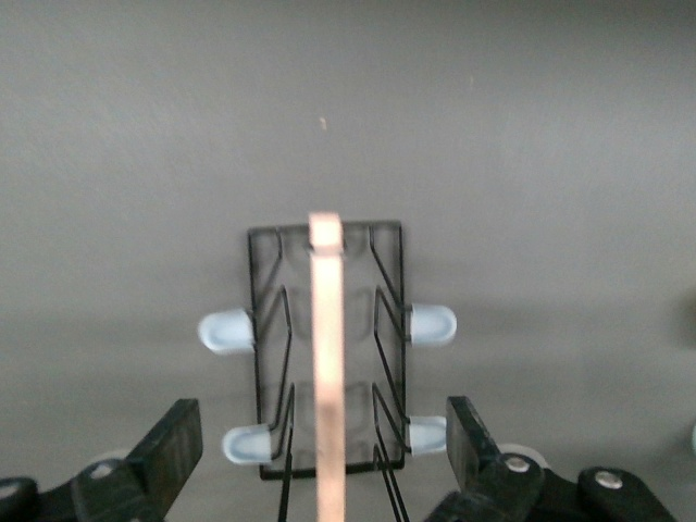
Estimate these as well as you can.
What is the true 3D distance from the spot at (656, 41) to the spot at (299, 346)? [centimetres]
41.9 cm.
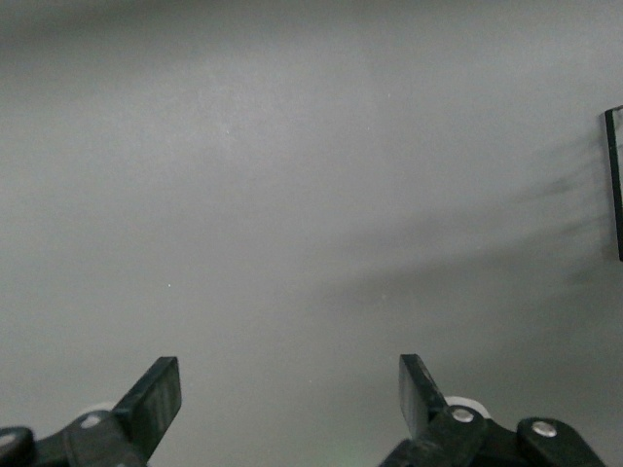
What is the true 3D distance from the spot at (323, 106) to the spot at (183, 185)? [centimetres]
23.0 cm.
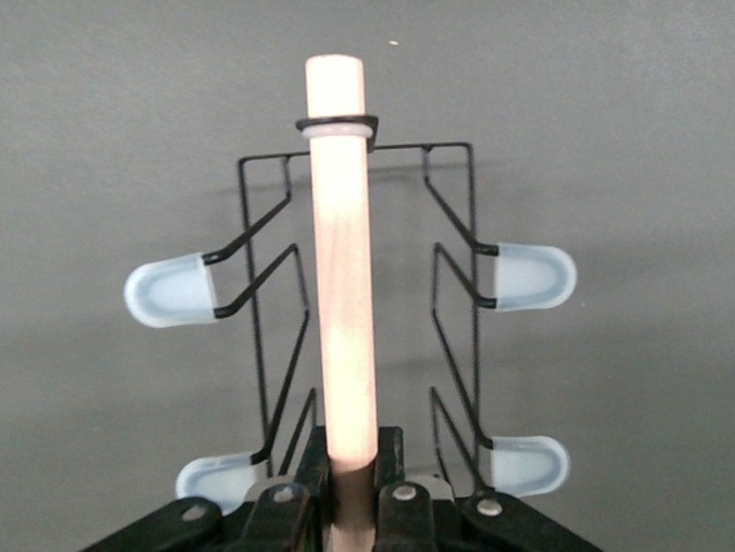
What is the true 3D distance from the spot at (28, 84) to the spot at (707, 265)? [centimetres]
50.1 cm.
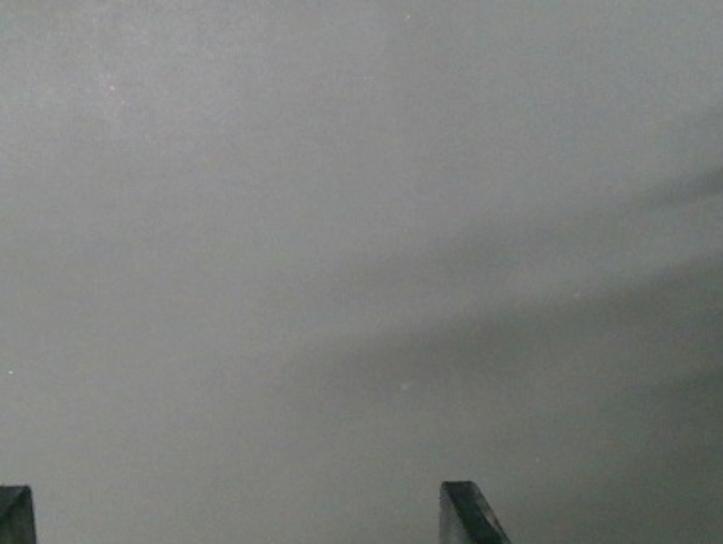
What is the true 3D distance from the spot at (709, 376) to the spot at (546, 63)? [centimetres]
29.3 cm.
